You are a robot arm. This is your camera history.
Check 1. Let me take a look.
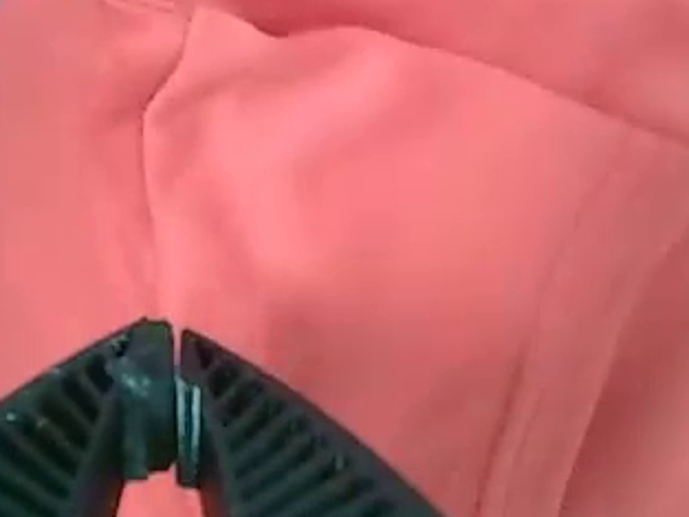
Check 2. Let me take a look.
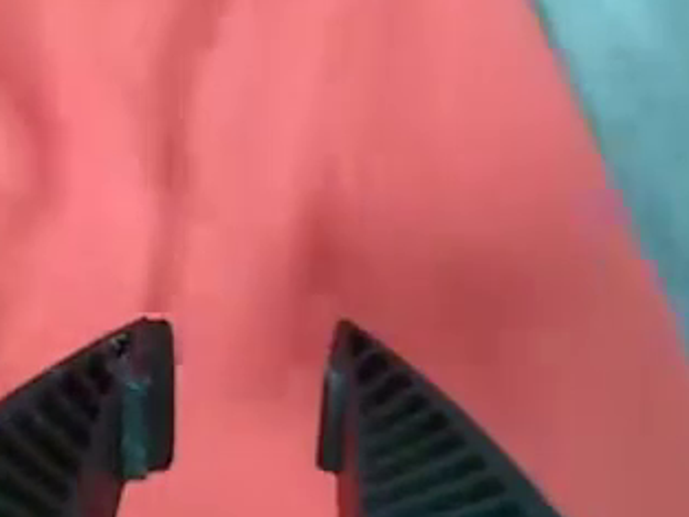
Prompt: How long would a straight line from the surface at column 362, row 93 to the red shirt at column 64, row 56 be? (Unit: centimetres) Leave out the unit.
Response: 4.9

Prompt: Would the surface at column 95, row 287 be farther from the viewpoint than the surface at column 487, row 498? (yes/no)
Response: Yes

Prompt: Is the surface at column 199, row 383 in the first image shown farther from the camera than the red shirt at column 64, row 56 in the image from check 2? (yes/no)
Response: No

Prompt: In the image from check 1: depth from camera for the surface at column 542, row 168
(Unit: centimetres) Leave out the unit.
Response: 17.7

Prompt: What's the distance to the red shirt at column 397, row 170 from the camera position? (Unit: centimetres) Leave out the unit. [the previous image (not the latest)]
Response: 17.1

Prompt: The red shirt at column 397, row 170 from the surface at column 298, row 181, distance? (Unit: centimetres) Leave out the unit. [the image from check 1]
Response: 1.7

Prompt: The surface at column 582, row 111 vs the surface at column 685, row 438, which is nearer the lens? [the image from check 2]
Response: surface at column 582, row 111

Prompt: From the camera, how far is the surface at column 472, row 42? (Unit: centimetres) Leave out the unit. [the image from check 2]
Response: 16.5

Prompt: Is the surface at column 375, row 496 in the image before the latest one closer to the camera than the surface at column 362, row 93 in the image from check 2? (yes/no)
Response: Yes

